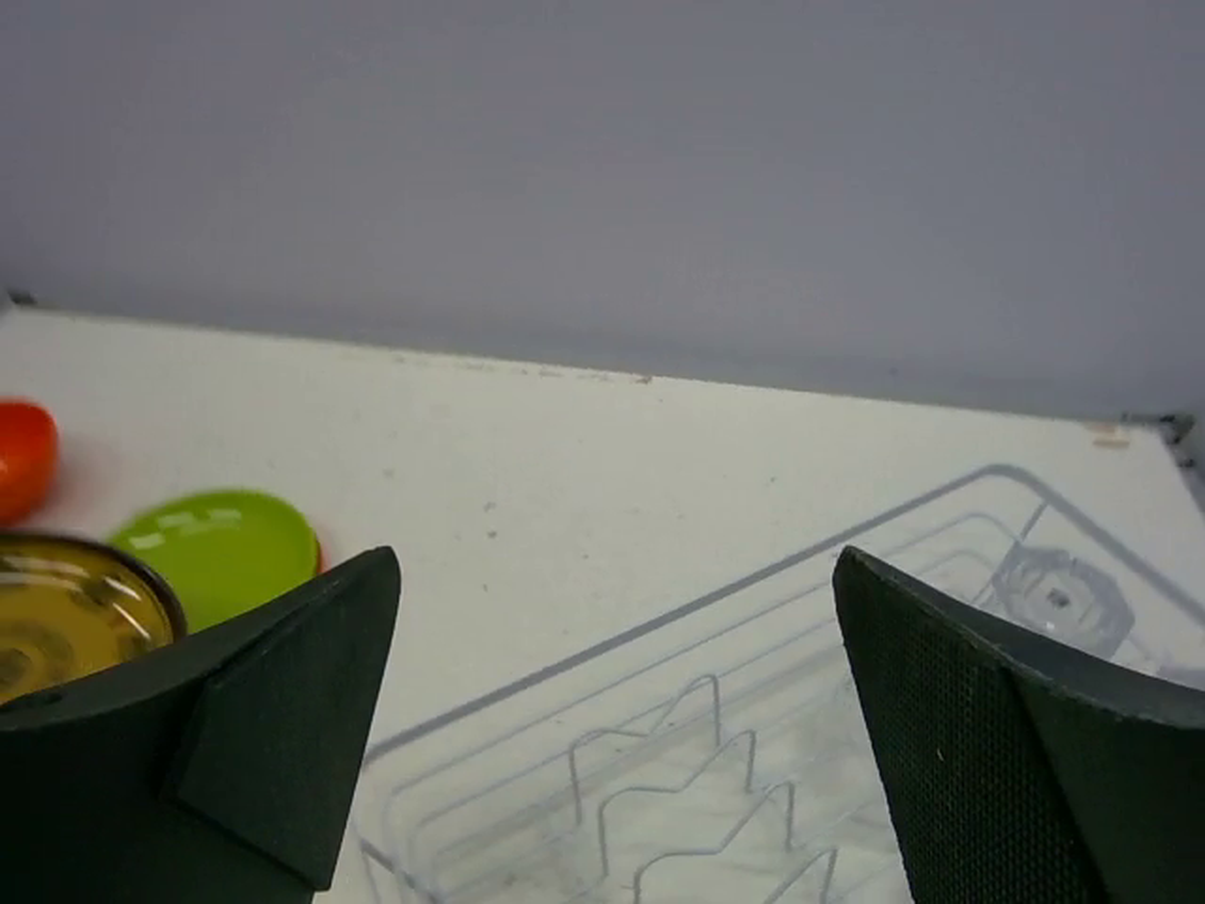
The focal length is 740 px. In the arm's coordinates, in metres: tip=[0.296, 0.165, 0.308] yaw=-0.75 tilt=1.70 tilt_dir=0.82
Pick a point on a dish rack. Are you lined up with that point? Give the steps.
Dish rack: pixel (684, 761)
Spot straight below the gripper: below the image
Error right in the image ≈ 0.035 m
Error up in the image ≈ 0.097 m
Image right, in the arm's axes = (cos(yaw), sin(yaw)) = (cos(-0.75), sin(-0.75)) = (0.732, -0.682)
Image up, in the arm's axes = (-sin(yaw), cos(yaw)) = (0.682, 0.732)
Move = error right * image right + error up * image up = 0.035 * (0.732, -0.682) + 0.097 * (0.682, 0.732) = (0.092, 0.047) m
Target = tip + move = (0.296, 0.165) + (0.092, 0.047) = (0.388, 0.212) m
Distance to move = sqrt(0.092^2 + 0.047^2) = 0.103 m
Lined up (within 0.02 m)? 0.103 >= 0.02, so no
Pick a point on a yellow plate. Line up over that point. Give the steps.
Yellow plate: pixel (85, 611)
Spot straight below the gripper: below the image
Error right in the image ≈ -0.286 m
Error up in the image ≈ 0.135 m
Image right, in the arm's axes = (cos(yaw), sin(yaw)) = (cos(-0.75), sin(-0.75)) = (0.732, -0.682)
Image up, in the arm's axes = (-sin(yaw), cos(yaw)) = (0.682, 0.732)
Move = error right * image right + error up * image up = -0.286 * (0.732, -0.682) + 0.135 * (0.682, 0.732) = (-0.117, 0.294) m
Target = tip + move = (0.296, 0.165) + (-0.117, 0.294) = (0.179, 0.459) m
Distance to move = sqrt((-0.117)^2 + 0.294^2) = 0.316 m
Lined up to begin with (within 0.02 m)? 0.316 >= 0.02, so no
